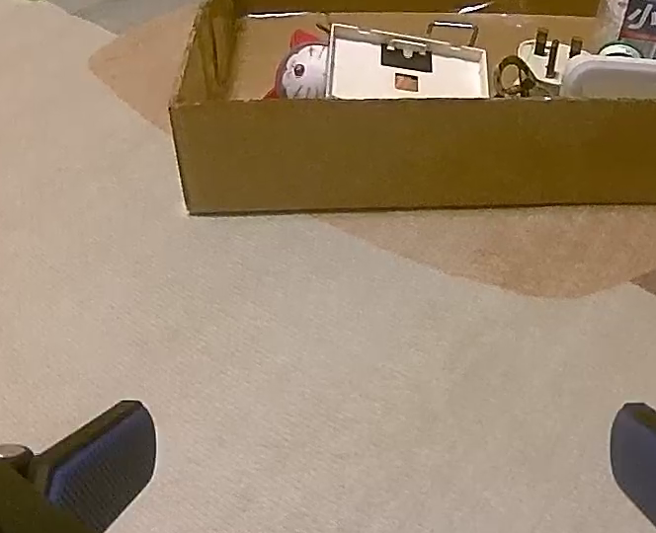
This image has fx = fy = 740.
Q: Measure how far point (395, 151) and the little cartoon toy at (302, 72) are from each other. Use mm. A rough figure will do.
A: ~78 mm
Q: Where in the image do you see the shallow cardboard tray, and how far from the camera (in mm)?
A: (503, 174), 333 mm
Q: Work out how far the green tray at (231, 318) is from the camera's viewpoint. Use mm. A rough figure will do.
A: This photo doesn't show any green tray.
Q: Find a white flat box and give the pixel.
A: (409, 72)
